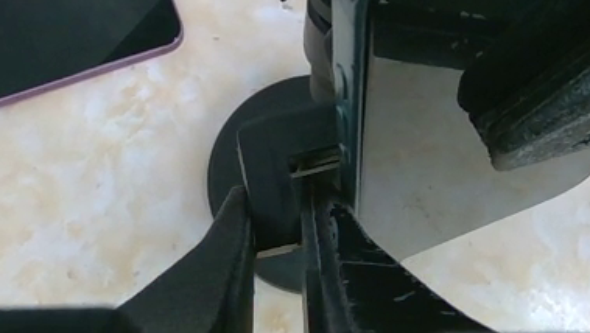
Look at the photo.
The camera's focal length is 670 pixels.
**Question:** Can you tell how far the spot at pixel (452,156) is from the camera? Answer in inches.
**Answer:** Somewhere near 5.6 inches.

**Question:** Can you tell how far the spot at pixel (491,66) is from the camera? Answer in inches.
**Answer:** Somewhere near 4.0 inches.

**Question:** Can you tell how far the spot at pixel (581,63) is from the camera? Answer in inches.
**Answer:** Somewhere near 3.6 inches.

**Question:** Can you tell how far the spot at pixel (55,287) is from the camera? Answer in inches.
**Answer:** Somewhere near 13.1 inches.

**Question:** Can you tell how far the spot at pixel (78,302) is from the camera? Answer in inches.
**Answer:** Somewhere near 13.0 inches.

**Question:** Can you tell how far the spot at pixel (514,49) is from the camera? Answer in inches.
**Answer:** Somewhere near 3.8 inches.

